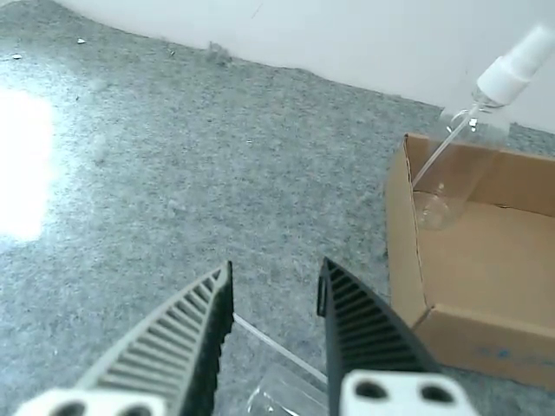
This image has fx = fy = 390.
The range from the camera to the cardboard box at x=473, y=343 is 250 millimetres.
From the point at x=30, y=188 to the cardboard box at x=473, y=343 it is 377 millimetres.
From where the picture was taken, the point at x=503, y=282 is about 340 millimetres away.
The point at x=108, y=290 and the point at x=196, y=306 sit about 220 millimetres from each other.
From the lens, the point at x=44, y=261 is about 306 millimetres away.
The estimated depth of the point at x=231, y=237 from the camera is 338 millimetres.
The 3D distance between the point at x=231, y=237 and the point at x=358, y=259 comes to 113 millimetres.
